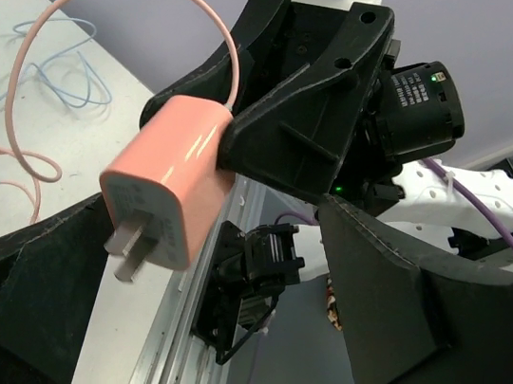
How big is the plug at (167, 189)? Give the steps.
Real size: about 5.5 cm
Edge pixels: (164, 106), (170, 269)
Size in pixels = sqrt((170 - 164)^2 + (269 - 106)^2) = 163 px
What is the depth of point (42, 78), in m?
0.521
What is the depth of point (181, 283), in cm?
52.4
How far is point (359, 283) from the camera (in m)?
0.104
